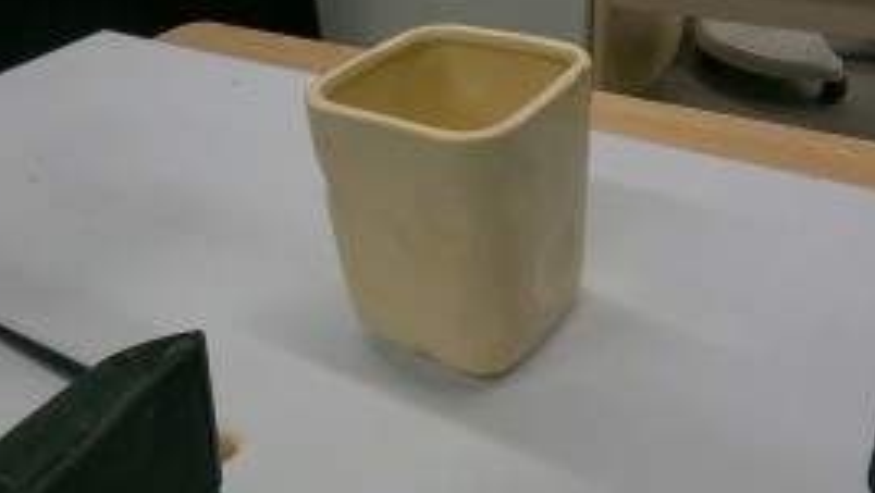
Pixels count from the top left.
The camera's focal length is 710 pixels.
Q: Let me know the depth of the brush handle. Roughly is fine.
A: roughly 31 centimetres
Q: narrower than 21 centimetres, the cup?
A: yep
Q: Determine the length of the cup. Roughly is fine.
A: roughly 13 centimetres
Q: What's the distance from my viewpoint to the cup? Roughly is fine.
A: roughly 22 centimetres
